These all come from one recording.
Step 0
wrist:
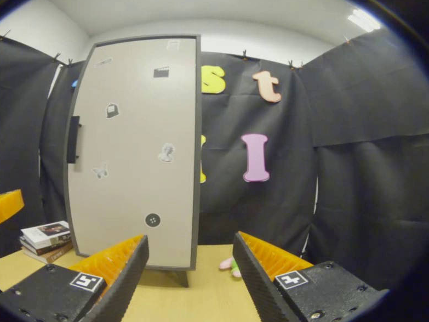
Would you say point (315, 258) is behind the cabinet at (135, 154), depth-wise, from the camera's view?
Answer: yes
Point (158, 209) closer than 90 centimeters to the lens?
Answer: yes
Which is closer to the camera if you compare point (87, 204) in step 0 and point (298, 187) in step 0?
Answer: point (87, 204) in step 0
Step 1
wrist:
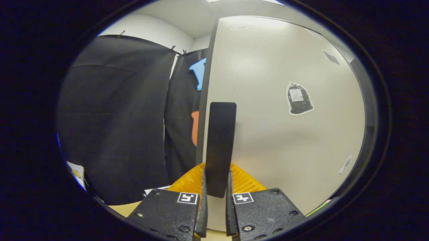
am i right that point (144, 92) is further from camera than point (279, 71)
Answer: yes
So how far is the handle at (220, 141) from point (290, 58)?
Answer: around 20.9 centimeters
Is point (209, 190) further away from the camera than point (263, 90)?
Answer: no
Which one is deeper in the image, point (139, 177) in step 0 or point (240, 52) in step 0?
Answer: point (240, 52) in step 0
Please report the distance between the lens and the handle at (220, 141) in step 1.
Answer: around 12.7 centimeters
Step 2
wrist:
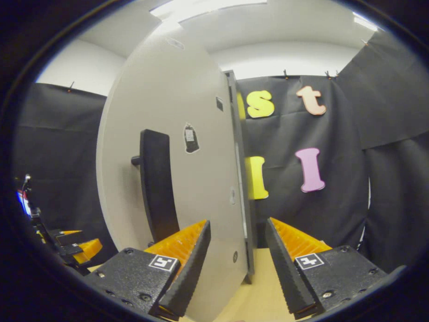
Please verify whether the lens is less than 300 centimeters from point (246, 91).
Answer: yes
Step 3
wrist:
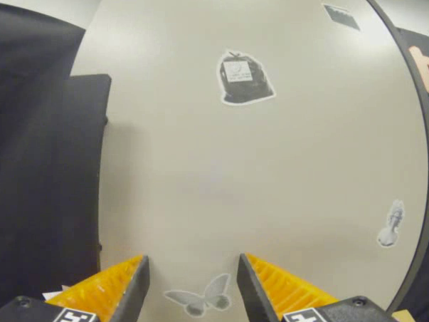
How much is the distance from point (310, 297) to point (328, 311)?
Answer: around 2.0 centimeters
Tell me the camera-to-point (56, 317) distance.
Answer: around 4.9 centimeters
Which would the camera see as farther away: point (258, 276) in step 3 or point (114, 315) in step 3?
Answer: point (258, 276) in step 3
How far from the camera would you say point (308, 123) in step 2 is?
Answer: around 102.0 centimeters
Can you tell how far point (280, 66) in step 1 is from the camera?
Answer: around 13.5 centimeters
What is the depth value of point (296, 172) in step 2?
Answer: around 101.2 centimeters
